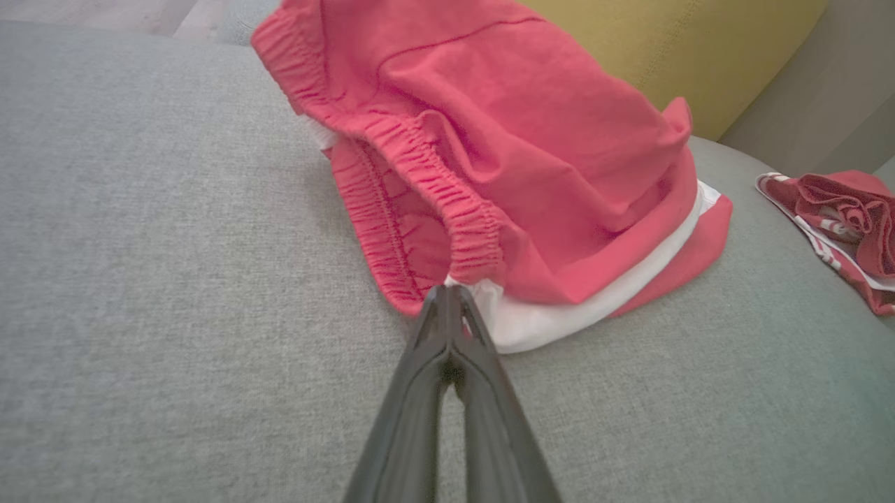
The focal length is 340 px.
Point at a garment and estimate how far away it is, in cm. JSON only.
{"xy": [532, 160], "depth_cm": 12.6}
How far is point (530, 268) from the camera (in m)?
0.130
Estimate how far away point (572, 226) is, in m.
0.154
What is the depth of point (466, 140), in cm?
12.2
